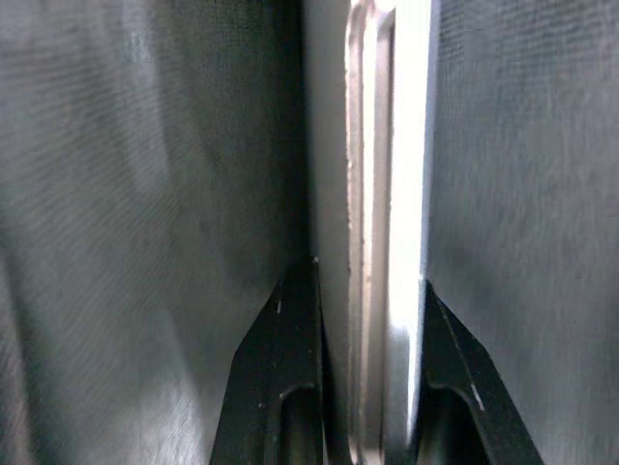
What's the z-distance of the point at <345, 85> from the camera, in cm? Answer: 5.6 cm
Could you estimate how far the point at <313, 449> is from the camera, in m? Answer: 0.061 m
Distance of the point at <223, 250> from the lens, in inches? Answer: 3.7 in
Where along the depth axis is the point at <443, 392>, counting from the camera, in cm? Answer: 6.1 cm
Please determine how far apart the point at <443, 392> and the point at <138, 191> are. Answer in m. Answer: 0.068 m
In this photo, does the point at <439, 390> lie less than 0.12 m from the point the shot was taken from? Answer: yes
